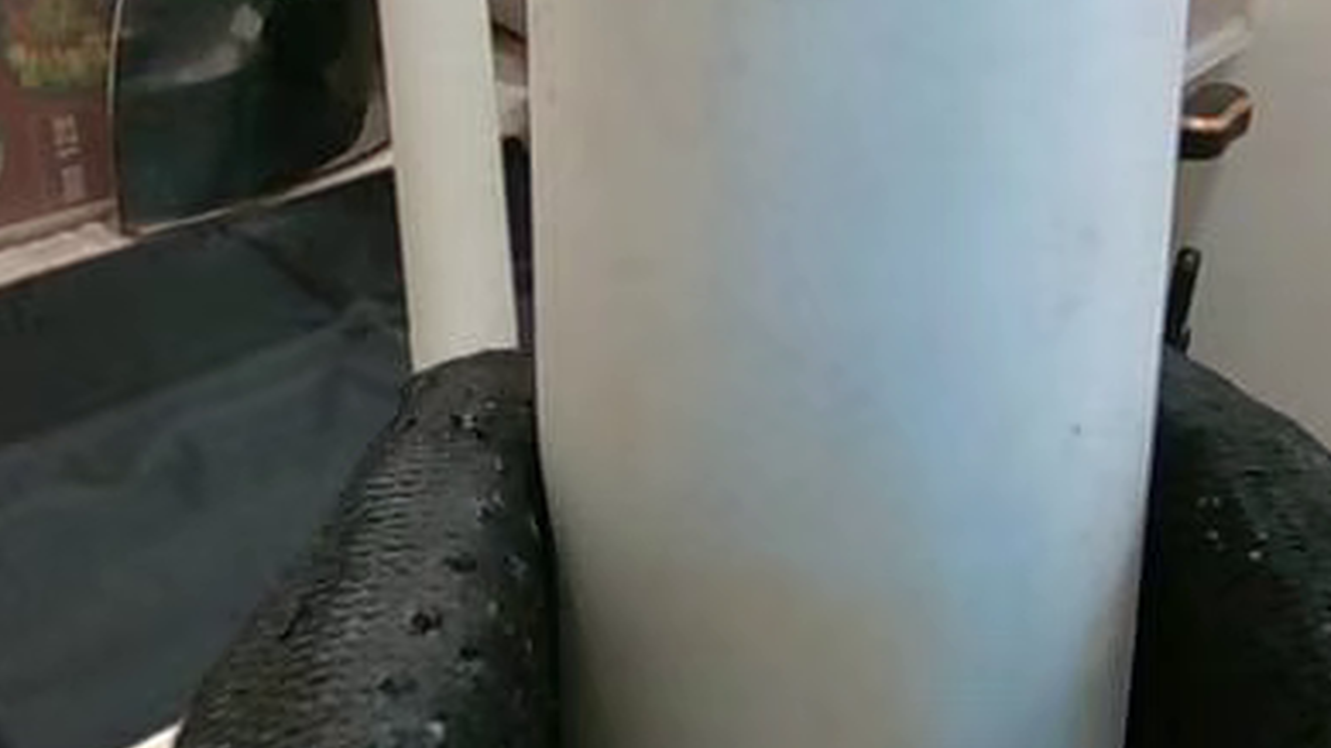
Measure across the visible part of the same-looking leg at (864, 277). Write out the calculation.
True size ≈ 3.3 cm
Opposite edges: (536, 277), (1164, 277)
Size in pixels = 1164 - 536 = 628 px
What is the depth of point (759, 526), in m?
0.067
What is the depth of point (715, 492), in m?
0.068
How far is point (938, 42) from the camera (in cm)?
6.3
